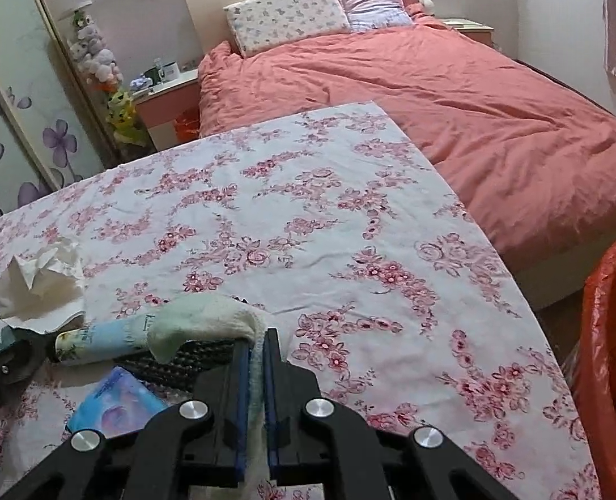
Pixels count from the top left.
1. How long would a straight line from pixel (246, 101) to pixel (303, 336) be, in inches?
46.0 inches
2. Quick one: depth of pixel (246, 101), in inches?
46.3 inches
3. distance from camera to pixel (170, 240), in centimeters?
27.2 centimeters
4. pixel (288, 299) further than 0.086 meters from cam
Yes
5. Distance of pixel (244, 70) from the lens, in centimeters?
145.3 centimeters
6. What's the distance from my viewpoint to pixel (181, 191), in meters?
0.325 meters
